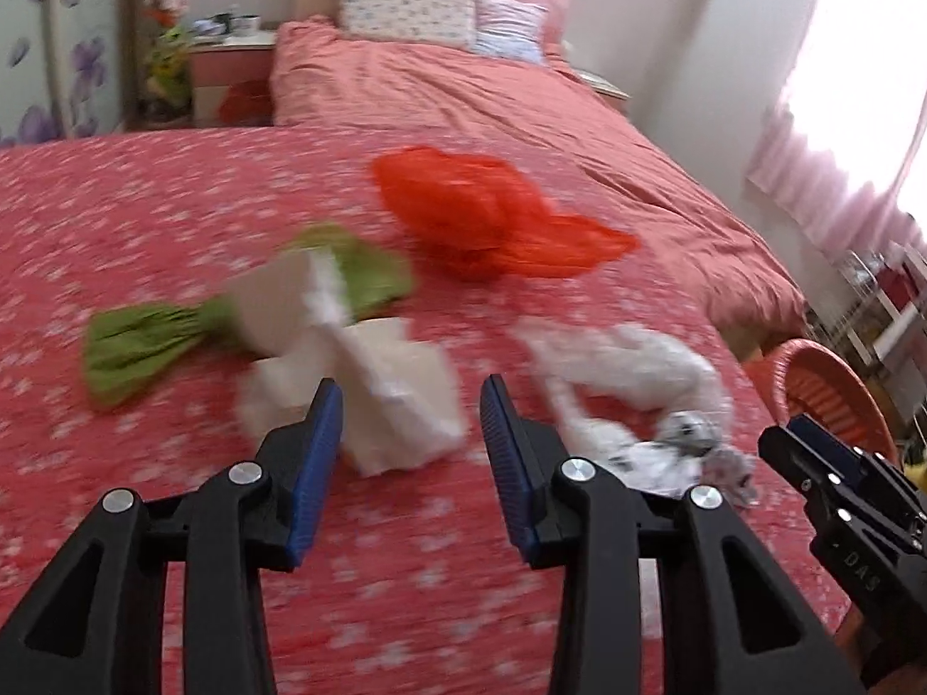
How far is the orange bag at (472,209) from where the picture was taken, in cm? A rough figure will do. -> 28
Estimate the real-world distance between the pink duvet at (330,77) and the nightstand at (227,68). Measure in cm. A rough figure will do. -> 74
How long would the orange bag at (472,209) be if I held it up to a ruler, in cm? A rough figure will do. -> 15
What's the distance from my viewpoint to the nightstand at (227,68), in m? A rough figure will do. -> 1.74
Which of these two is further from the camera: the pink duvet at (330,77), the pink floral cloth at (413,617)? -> pink duvet
